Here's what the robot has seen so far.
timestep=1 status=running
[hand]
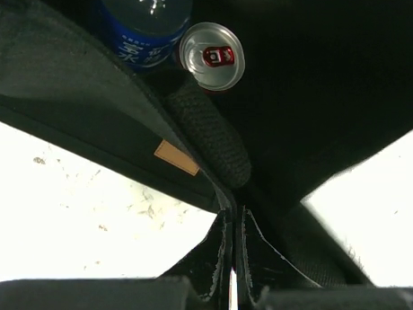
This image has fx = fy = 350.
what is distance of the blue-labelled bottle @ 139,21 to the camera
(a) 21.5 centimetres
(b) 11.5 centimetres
(a) 21.5 centimetres
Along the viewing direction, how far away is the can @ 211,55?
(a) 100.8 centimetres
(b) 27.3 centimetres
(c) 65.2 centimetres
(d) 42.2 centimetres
(b) 27.3 centimetres
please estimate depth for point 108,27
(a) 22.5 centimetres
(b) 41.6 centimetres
(a) 22.5 centimetres
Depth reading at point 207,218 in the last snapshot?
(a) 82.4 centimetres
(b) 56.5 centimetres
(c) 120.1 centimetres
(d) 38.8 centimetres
(d) 38.8 centimetres
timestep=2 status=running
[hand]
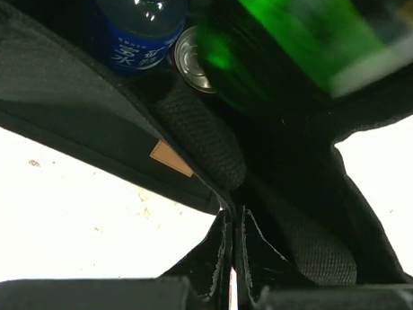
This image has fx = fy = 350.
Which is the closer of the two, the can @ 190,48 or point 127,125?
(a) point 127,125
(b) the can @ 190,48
(b) the can @ 190,48
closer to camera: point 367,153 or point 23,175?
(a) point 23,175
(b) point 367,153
(a) point 23,175
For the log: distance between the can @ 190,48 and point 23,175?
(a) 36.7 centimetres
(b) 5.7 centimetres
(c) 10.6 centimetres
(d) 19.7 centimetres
(d) 19.7 centimetres
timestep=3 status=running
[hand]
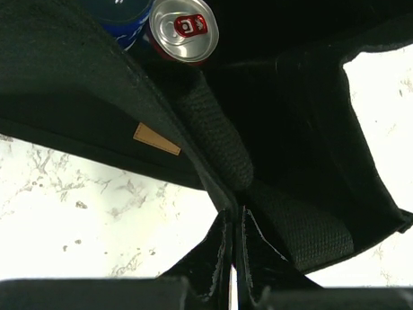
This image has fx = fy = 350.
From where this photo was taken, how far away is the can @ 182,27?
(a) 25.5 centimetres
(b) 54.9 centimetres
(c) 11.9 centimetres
(a) 25.5 centimetres
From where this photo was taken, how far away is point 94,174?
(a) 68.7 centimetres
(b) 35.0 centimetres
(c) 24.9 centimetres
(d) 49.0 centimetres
(b) 35.0 centimetres
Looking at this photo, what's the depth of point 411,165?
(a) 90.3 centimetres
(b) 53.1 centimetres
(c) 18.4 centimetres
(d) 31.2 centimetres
(b) 53.1 centimetres
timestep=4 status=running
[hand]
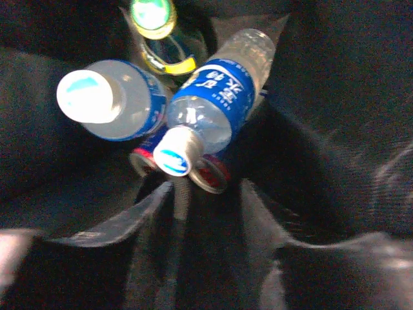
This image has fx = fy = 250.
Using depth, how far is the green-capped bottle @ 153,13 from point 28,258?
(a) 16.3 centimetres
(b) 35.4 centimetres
(a) 16.3 centimetres
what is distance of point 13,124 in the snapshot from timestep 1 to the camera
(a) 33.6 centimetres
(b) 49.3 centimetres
(a) 33.6 centimetres
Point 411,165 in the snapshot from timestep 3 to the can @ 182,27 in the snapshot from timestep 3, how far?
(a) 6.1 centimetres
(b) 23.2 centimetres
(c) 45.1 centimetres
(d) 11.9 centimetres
(c) 45.1 centimetres
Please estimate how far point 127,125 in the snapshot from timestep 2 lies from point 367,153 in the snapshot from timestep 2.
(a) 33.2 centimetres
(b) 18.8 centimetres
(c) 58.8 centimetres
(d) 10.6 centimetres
(a) 33.2 centimetres
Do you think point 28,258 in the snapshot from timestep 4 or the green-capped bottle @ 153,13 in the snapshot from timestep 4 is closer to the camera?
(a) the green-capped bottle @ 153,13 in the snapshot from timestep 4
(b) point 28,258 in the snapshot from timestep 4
(b) point 28,258 in the snapshot from timestep 4
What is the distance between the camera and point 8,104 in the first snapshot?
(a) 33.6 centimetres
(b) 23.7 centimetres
(a) 33.6 centimetres
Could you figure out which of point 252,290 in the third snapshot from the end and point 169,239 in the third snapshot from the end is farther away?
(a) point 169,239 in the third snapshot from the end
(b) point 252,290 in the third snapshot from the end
(a) point 169,239 in the third snapshot from the end
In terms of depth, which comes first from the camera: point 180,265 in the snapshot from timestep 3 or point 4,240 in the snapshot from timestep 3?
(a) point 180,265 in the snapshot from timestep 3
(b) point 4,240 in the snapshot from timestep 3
(a) point 180,265 in the snapshot from timestep 3
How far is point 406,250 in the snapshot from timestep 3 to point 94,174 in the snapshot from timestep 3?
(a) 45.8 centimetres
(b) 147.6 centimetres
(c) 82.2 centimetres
(a) 45.8 centimetres
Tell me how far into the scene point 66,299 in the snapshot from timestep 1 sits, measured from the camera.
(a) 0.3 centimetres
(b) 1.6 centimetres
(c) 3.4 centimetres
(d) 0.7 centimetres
(c) 3.4 centimetres
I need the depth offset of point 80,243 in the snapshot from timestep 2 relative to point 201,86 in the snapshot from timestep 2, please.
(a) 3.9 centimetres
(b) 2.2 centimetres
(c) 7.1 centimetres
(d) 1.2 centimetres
(c) 7.1 centimetres
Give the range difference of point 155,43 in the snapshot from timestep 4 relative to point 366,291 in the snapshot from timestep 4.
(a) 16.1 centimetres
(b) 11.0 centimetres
(a) 16.1 centimetres
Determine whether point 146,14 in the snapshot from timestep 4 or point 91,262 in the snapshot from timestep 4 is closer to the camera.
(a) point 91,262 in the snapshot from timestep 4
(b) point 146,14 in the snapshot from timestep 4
(a) point 91,262 in the snapshot from timestep 4
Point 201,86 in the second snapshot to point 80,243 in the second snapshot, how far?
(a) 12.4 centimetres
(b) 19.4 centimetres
(b) 19.4 centimetres
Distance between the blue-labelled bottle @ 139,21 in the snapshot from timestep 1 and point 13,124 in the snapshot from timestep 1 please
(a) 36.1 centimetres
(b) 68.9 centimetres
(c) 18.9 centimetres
(c) 18.9 centimetres
